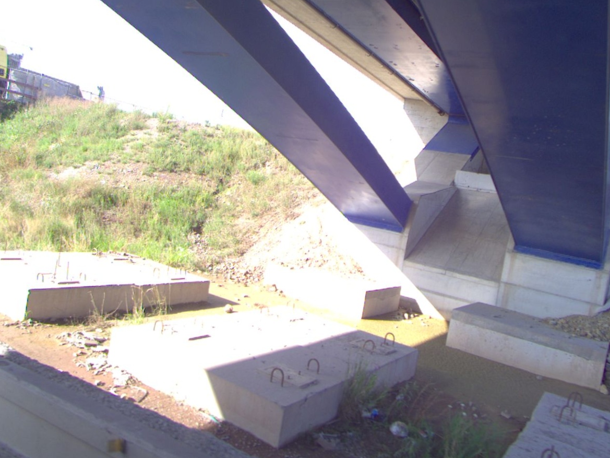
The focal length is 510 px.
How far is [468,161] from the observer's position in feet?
61.2

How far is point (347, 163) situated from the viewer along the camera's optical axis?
38.4ft

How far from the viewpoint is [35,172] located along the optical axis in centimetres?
1952

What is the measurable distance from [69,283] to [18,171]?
12764mm

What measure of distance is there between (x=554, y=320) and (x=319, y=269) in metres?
5.93

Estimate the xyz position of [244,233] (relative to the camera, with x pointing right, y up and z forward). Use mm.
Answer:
(-1970, -139, 17091)

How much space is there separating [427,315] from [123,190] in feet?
36.6

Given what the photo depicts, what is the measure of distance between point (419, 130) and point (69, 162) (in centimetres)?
1459

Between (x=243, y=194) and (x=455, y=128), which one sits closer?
(x=243, y=194)

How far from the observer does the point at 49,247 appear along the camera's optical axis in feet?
43.5

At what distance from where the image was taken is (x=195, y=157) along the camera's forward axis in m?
21.6

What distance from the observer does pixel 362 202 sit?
1400 cm

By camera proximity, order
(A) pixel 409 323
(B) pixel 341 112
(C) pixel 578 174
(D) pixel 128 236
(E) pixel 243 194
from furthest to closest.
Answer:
(E) pixel 243 194 > (D) pixel 128 236 > (A) pixel 409 323 > (B) pixel 341 112 > (C) pixel 578 174

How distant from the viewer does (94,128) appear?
76.8 ft

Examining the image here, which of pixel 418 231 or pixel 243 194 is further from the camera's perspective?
pixel 243 194

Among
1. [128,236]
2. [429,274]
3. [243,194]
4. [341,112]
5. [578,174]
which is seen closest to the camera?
[578,174]

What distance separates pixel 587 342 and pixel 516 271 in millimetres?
3208

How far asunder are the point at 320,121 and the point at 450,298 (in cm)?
643

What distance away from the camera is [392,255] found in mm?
14787

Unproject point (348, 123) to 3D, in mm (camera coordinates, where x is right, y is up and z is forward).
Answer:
(963, 2198, 11114)

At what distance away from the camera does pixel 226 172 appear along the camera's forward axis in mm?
21494

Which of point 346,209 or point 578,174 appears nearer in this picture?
point 578,174

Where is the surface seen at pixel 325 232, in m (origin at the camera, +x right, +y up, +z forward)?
(0.66, -0.10, 16.44)
